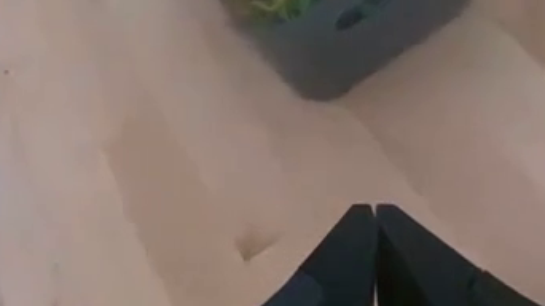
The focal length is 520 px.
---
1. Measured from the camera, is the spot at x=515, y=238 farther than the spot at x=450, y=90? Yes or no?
no
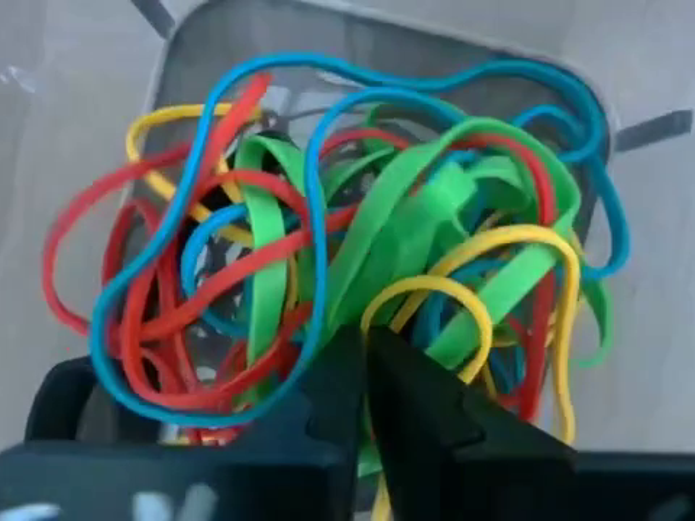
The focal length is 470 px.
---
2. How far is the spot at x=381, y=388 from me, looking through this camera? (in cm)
Close to 8.8 centimeters.
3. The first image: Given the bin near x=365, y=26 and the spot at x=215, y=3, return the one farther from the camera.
I think the spot at x=215, y=3.
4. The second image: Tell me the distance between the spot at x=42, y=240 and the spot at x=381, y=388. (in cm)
It comes to 10.2 centimeters.
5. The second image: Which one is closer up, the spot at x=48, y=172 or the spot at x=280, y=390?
I'd say the spot at x=280, y=390.
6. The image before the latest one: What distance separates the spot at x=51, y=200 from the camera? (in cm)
I'd say 34.3 centimeters.
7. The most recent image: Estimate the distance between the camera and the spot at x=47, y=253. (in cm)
It's about 12.1 centimeters away.
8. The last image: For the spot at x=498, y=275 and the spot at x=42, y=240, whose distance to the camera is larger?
It's the spot at x=42, y=240.
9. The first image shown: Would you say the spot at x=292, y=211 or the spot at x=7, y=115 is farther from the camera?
It would be the spot at x=7, y=115.
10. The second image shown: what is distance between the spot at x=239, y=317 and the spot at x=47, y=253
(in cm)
Straight line: 6.0 centimeters.
